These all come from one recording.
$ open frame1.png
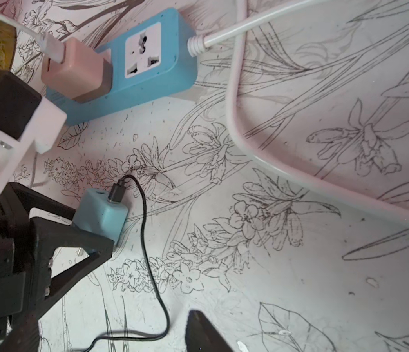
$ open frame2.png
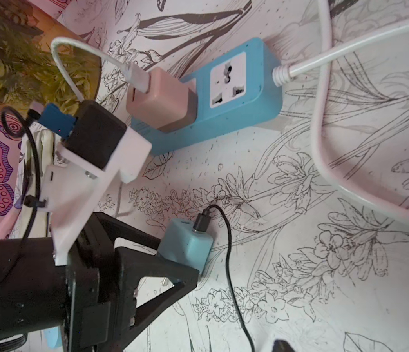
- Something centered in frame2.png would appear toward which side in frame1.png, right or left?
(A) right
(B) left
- B
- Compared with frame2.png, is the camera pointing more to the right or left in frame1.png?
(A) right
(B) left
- A
